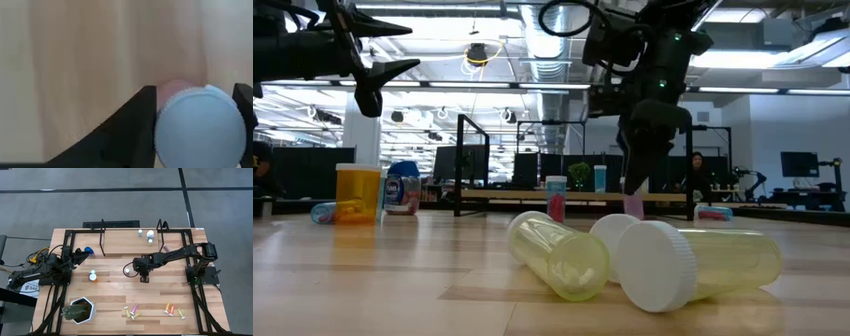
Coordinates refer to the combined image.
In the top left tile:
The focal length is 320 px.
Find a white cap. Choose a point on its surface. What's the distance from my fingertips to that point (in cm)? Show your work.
Where the fingertips would meet: at (193, 99), depth ≈ 10.9 cm
White cap: at (200, 136), depth ≈ 8.6 cm
Forward = object depth − fingertip depth = 8.6 − 10.9 = -2.3 cm
Right of the fingertips ≈ 0.0 cm
Down from the fingertips ≈ 0.6 cm
Distance = √(forward² + right² + down²) = √((-2.3)² + 0.0² + 0.6²) = 2.4 cm
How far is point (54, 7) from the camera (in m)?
0.145
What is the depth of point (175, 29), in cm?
14.9
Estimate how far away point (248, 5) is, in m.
0.151
